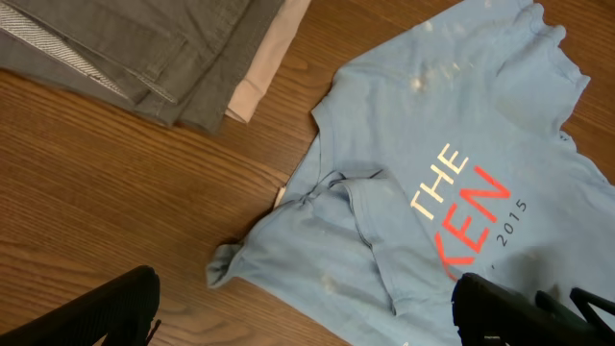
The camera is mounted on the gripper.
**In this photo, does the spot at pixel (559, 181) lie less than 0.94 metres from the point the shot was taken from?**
Yes.

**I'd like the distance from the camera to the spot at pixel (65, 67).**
0.271 metres.

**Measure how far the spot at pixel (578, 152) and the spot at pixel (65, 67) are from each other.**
0.570 metres.

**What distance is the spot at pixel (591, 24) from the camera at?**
0.402 metres.

